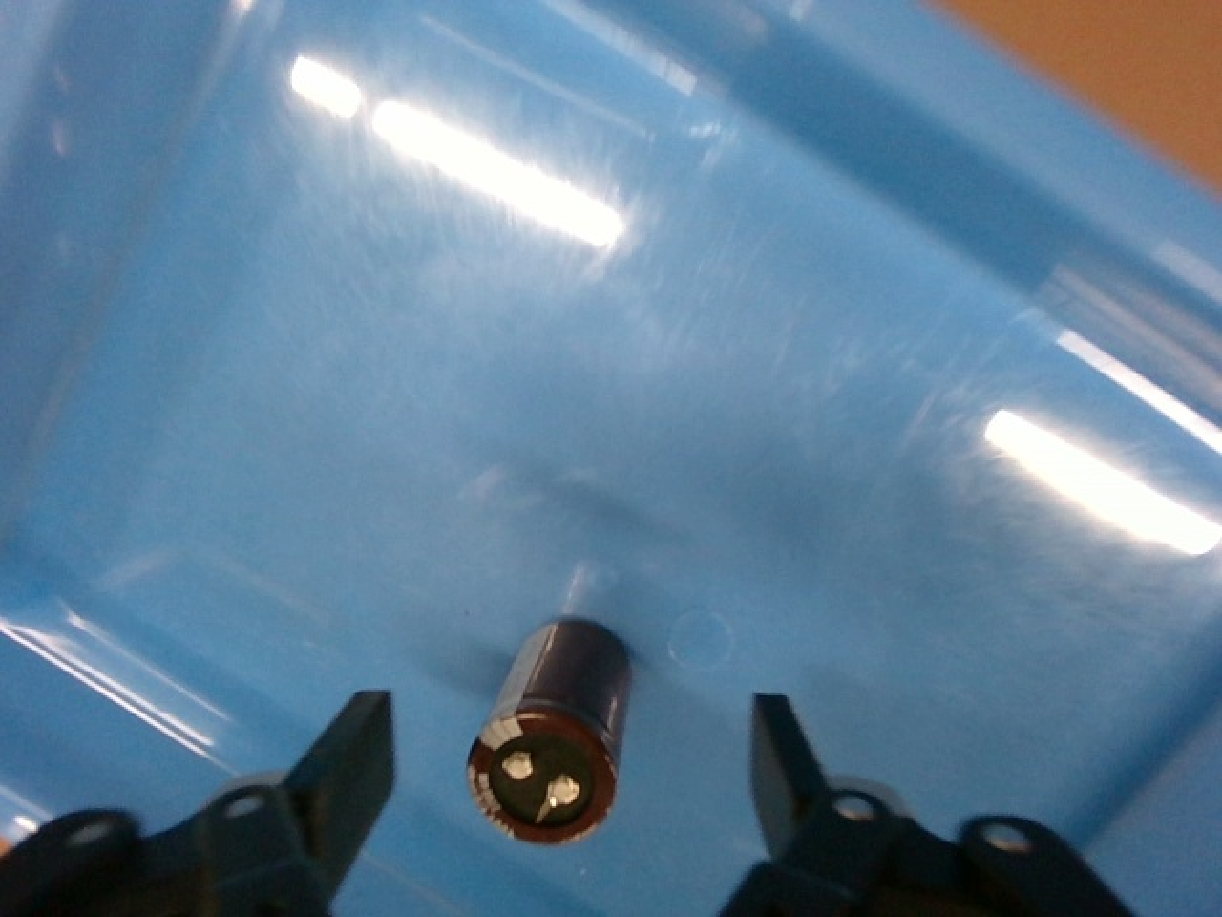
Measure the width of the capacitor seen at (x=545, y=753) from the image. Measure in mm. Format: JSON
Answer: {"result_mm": 28}
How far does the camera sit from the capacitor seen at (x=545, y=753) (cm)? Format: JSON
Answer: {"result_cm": 14.5}
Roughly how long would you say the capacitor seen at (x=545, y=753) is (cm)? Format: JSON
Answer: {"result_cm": 5.2}
